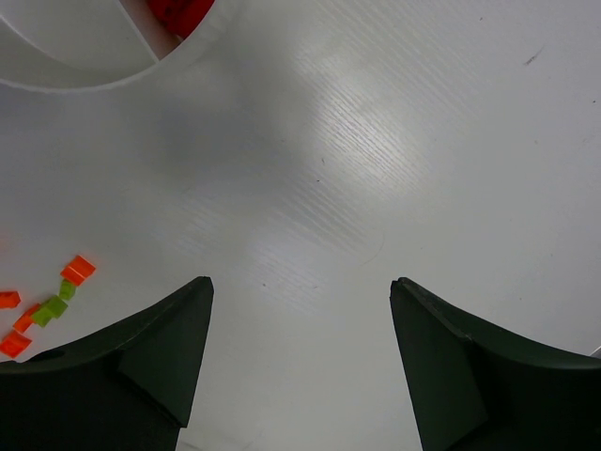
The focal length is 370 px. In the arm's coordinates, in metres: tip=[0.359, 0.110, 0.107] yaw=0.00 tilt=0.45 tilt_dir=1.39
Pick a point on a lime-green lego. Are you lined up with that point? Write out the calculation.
Lime-green lego: at (68, 288)
Spot straight below the gripper: (286, 191)
Gap right in the picture ≈ -0.162 m
Gap up in the picture ≈ -0.067 m
Picture right, in the arm's axes = (cos(yaw), sin(yaw)) = (cos(0.00), sin(0.00)) = (1.000, 0.000)
Picture up, in the arm's axes = (-sin(yaw), cos(yaw)) = (0.000, 1.000)
Move = gap right × picture right + gap up × picture up = -0.162 × (1.000, 0.000) + (-0.067) × (0.000, 1.000) = (-0.162, -0.067) m
Target = tip + move = (0.359, 0.110) + (-0.162, -0.067) = (0.197, 0.043) m
Distance to move = √((-0.162)² + (-0.067)²) = 0.175 m
Lined up (within 0.02 m)? 0.175 ≥ 0.02, so no
